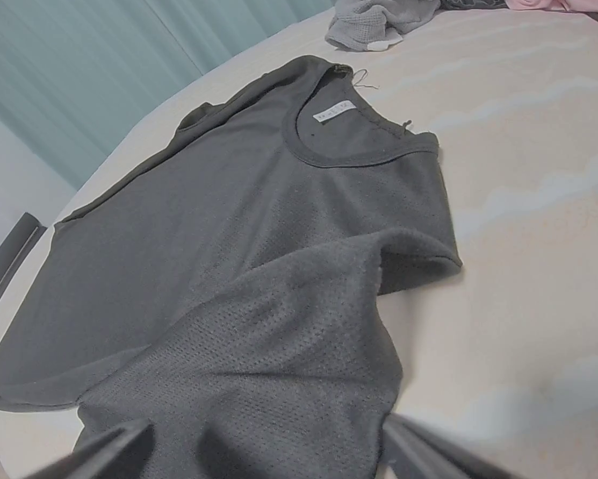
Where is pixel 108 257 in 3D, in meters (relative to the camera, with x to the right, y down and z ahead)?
(-0.192, 0.014, 0.243)

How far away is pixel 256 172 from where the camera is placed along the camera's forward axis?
20.8cm

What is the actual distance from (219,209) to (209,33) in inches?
61.75

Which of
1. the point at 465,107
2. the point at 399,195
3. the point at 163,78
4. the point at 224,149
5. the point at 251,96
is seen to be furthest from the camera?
the point at 163,78

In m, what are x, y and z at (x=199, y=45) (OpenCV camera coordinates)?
(-0.493, -1.071, 1.315)

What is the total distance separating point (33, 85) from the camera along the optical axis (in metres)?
1.326

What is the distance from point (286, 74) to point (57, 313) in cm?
39.0

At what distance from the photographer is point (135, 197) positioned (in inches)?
12.84

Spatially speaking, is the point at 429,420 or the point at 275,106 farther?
the point at 275,106

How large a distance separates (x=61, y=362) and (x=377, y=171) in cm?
27.6

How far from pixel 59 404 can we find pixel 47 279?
0.953ft

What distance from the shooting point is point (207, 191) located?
227 millimetres

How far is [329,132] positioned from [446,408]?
0.607 feet

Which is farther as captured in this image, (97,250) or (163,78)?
(163,78)

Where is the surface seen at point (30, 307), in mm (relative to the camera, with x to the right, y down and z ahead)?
(-397, 88, 289)

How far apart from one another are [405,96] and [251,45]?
1.477 metres

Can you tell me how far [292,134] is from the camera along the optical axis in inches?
8.74

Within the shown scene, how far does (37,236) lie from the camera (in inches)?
64.28

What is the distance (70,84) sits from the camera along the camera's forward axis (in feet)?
4.553

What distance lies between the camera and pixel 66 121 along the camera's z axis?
5.241 ft

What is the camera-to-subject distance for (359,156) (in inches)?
6.58

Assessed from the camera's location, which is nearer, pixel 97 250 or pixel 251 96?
pixel 97 250

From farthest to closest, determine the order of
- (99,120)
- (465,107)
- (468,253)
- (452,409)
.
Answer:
(99,120) > (465,107) > (468,253) > (452,409)
